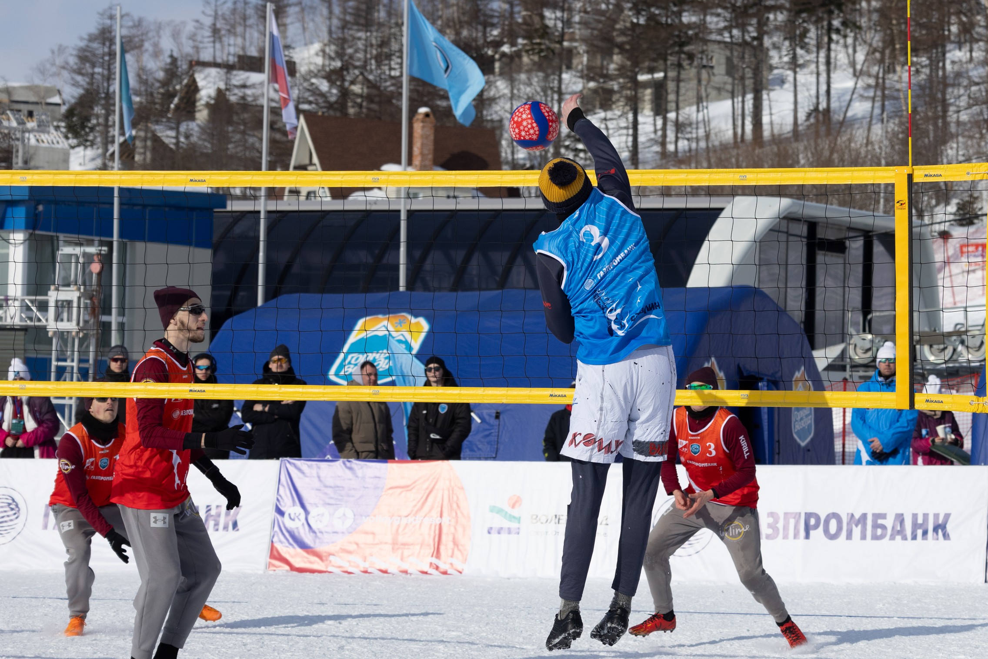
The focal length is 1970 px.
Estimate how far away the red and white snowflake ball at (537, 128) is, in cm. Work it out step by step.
Opposite edges: (508, 126), (559, 126)
True span ≈ 21.5 cm
Span in pixels = 559 - 508 = 51 px
Distance from the camera = focal length × true span / span in pixels = 1970 × 21.5 / 51 = 830.5 cm
